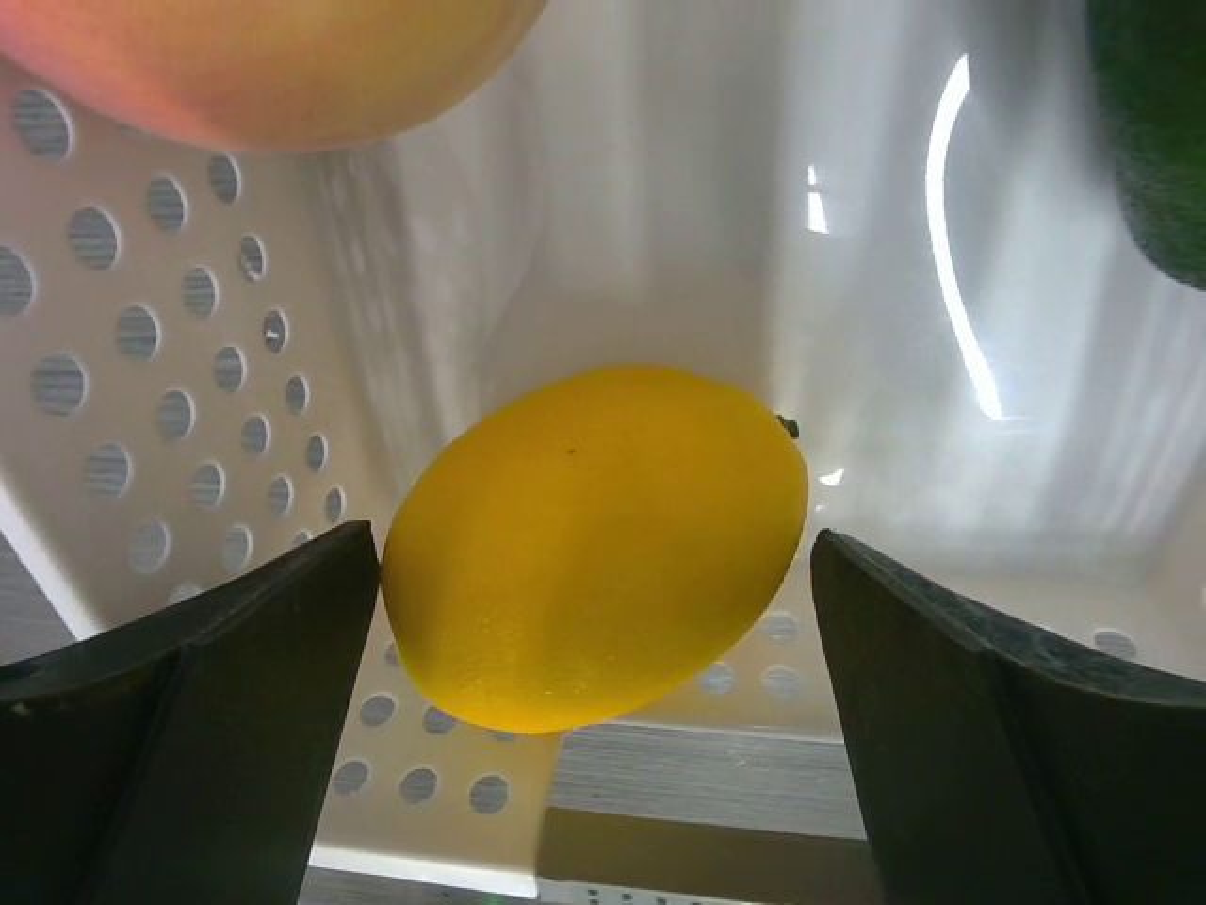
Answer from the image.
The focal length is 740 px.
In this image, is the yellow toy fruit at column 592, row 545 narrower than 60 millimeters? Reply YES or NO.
NO
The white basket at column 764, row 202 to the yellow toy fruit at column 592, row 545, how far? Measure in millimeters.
The 3D distance between the white basket at column 764, row 202 and the yellow toy fruit at column 592, row 545 comes to 72 millimeters.
